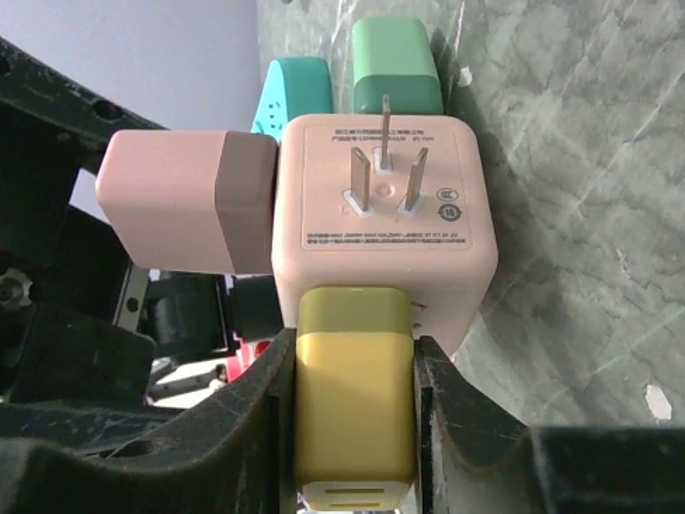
1. Reading the picture upward from its lower edge, which comes last, the pale pink cube socket adapter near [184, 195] or the teal power strip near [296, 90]?
a: the pale pink cube socket adapter b: the teal power strip
b
2. A rope from the camera is just long enough to reach the teal power strip. Would it reach the pale pink cube socket adapter too?
a: no b: yes
b
3. Which statement about distance from the camera is false: the pale pink cube socket adapter is nearer or the teal power strip is nearer?
a: the teal power strip is nearer b: the pale pink cube socket adapter is nearer
a
4. Once the picture is rotated 180 degrees, which would have the smaller top-origin y pixel value, the teal power strip or the pale pink cube socket adapter?
a: the pale pink cube socket adapter b: the teal power strip
a
